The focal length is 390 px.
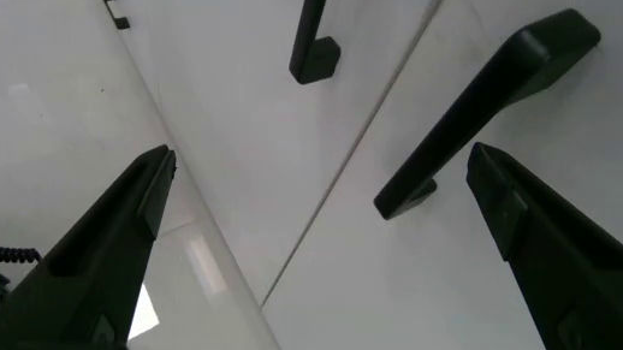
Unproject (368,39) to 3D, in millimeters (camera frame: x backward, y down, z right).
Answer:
(-173, -60, 25)

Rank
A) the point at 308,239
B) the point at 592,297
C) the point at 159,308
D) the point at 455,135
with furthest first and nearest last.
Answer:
the point at 159,308
the point at 308,239
the point at 455,135
the point at 592,297

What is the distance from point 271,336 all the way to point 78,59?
2.230ft

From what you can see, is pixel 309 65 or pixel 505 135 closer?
pixel 505 135

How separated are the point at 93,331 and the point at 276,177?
287 millimetres

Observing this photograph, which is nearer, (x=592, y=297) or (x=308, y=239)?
(x=592, y=297)

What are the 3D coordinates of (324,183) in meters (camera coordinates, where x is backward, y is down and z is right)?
(-0.271, 0.006, 0.008)

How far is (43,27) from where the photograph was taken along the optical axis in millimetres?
830

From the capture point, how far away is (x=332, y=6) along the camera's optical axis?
187mm

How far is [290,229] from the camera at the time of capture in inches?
14.68

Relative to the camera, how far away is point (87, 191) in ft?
2.29

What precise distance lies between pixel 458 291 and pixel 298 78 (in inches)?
5.01

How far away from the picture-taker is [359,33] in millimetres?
177

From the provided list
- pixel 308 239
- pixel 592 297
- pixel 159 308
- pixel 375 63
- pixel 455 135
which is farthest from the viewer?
pixel 159 308

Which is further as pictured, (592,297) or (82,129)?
(82,129)

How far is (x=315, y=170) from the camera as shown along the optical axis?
0.905 feet

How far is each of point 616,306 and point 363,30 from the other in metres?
0.14

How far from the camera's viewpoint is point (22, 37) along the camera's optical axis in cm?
81.5

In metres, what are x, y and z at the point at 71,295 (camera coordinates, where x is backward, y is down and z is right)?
(-0.069, 0.022, -0.043)

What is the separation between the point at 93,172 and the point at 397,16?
729mm

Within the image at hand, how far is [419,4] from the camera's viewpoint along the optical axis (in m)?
0.14

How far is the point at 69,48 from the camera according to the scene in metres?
0.81

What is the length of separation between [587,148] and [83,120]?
2.756ft
